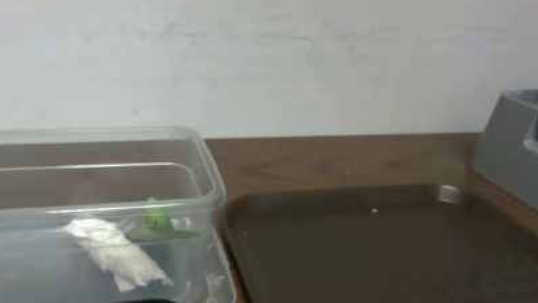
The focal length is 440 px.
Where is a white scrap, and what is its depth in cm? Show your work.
Pixel: (118, 256)
Endpoints: (102, 270), (131, 243)
Size in pixels = sqrt((131 - 102)^2 + (270 - 243)^2) = 40 px
Actual size: about 2.8 cm
Distance = focal length * actual size / size in pixels = 440 * 2.8 / 40 = 30.8 cm
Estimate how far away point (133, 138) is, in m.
0.37
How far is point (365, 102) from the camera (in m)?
0.64
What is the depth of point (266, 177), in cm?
52.8
